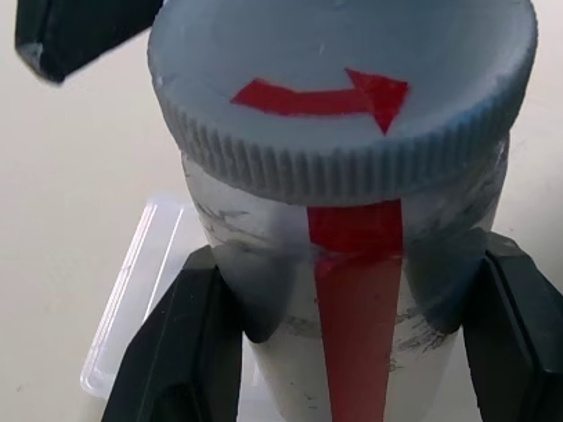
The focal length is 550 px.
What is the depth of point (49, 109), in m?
0.35
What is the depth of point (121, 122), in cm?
34.1
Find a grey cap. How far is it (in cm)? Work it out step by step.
Position in the image: (338, 65)
Endpoints: (150, 64), (530, 64)
Apparent span = 530 - 150 = 380 px
True span ≈ 4.7 cm
Distance from the camera = focal length * true span / apparent span = 550 * 4.7 / 380 = 6.8 cm
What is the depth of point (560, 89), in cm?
35.7
